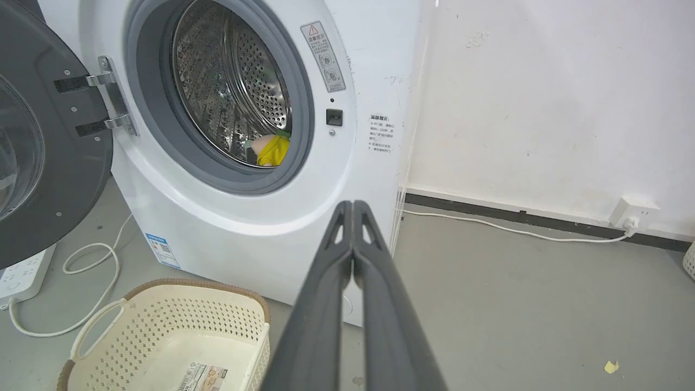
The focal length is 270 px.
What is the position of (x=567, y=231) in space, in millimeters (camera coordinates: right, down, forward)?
(730, 128, 849)

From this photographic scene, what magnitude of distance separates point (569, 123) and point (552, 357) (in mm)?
593

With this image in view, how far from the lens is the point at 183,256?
659mm

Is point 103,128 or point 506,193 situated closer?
point 103,128

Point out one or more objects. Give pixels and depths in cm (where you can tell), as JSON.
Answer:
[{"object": "socket", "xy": [632, 211], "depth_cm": 74.5}, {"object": "sticker", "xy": [203, 378]}, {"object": "yellow scrap", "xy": [612, 367], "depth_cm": 52.3}, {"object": "white power strip", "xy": [22, 271]}, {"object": "looped cord", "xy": [117, 266]}, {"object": "white cable", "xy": [515, 230]}]

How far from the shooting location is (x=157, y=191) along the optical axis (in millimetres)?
547

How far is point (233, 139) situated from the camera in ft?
2.062

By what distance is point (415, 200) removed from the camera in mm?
983

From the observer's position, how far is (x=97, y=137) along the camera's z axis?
451 millimetres

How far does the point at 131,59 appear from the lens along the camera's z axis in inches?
16.36

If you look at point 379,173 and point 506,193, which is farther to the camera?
point 506,193

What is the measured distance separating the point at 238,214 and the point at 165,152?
0.180 metres

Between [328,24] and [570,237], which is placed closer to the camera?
[328,24]

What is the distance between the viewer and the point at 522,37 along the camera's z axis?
644mm

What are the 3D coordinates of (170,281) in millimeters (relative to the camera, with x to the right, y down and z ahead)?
(-352, 179, 528)

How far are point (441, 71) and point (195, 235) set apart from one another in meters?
0.759

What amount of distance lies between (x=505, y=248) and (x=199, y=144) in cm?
88.2

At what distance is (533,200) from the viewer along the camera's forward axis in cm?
84.6
